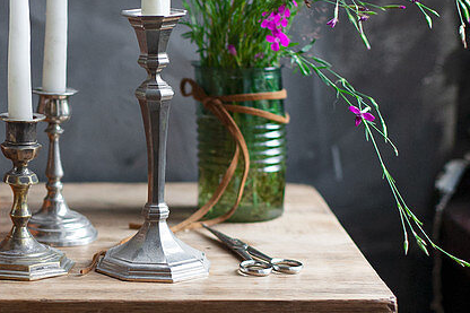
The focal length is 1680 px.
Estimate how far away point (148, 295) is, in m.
1.440
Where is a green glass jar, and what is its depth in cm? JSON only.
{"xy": [255, 140], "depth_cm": 162.5}
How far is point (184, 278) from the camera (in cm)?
147.9
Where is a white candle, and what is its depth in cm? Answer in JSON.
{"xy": [55, 18], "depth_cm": 152.0}
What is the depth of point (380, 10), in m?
1.789
